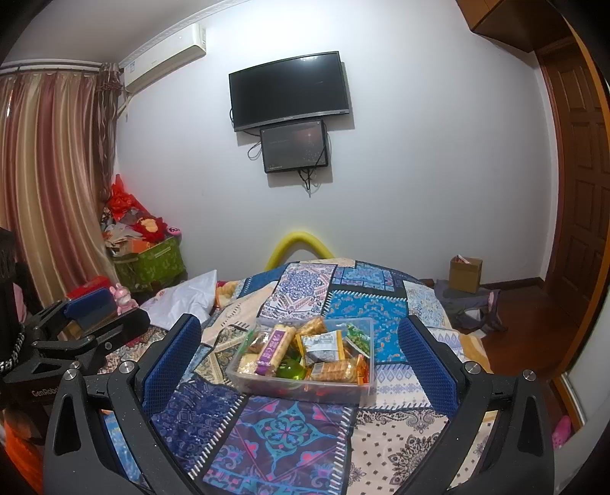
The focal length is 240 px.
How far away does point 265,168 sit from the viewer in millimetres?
1375

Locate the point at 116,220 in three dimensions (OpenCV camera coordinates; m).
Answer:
(-1.576, -0.282, 1.584)

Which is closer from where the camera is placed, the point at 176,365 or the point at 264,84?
the point at 176,365

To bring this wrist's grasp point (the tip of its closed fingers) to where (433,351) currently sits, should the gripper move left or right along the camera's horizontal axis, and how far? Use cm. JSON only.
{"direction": "right", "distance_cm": 5.5}

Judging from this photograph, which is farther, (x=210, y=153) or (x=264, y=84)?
(x=210, y=153)

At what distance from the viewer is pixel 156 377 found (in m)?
0.065

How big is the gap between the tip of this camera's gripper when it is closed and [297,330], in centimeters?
33.5

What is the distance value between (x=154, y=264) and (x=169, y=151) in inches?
34.48

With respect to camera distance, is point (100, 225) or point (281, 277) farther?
point (100, 225)

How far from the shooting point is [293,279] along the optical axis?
0.728 metres

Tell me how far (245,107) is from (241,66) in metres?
0.379

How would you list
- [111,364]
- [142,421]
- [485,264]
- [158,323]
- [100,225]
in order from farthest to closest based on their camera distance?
[100,225]
[485,264]
[158,323]
[111,364]
[142,421]

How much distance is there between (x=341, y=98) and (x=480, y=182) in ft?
3.440

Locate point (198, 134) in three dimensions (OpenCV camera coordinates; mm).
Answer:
(-722, -855, 1448)

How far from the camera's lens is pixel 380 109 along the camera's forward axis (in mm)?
1173

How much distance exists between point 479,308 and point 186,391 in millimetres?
1447

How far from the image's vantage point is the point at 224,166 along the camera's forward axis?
1.498 meters

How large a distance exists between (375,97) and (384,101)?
0.062m

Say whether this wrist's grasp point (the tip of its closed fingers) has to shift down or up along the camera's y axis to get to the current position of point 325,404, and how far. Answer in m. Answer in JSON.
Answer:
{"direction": "down", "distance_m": 0.224}

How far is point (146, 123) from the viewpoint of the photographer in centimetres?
147.5

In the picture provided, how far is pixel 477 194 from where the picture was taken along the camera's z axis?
1201mm

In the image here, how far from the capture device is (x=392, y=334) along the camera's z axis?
473mm

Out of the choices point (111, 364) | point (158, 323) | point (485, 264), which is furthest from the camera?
point (485, 264)

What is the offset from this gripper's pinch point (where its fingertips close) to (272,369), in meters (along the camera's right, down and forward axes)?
(-0.044, 0.161, 0.233)

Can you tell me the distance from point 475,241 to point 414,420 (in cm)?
152.8

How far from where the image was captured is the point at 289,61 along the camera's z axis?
1.091 m

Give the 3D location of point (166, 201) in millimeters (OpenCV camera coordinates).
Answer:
(-1078, -415, 1682)
